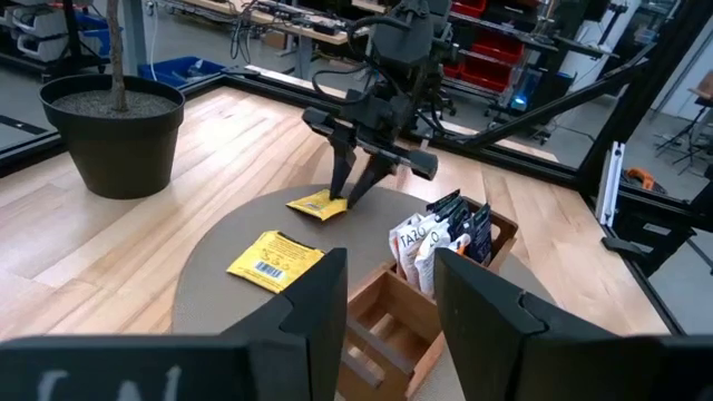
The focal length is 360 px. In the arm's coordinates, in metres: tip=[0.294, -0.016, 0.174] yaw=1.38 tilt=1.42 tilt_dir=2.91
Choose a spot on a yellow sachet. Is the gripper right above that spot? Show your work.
Yellow sachet: pixel (273, 262)
Spot straight below the gripper: below the picture
Error right in the picture ≈ -0.054 m
Error up in the picture ≈ 0.188 m
Picture right, in the arm's axes = (cos(yaw), sin(yaw)) = (cos(1.38), sin(1.38)) = (0.190, 0.982)
Picture up, in the arm's axes = (-sin(yaw), cos(yaw)) = (-0.982, 0.190)
Move = error right · picture right + error up · picture up = -0.054 · (0.190, 0.982) + 0.188 · (-0.982, 0.190) = (-0.195, -0.017) m
Goal = tip + move = (0.294, -0.016) + (-0.195, -0.017) = (0.099, -0.033) m
Length of the move = √((-0.195)² + (-0.017)²) = 0.196 m
Lined up (within 0.02 m)? 0.196 ≥ 0.02, so no
